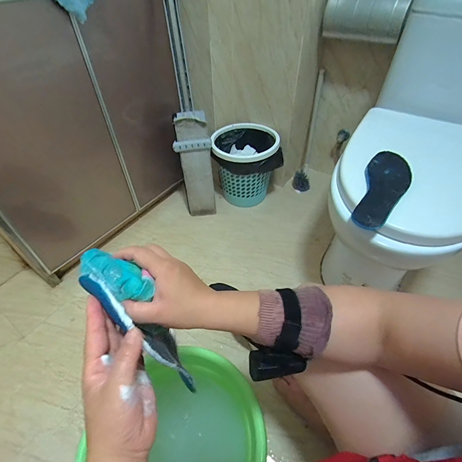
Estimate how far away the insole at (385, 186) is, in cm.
60.5
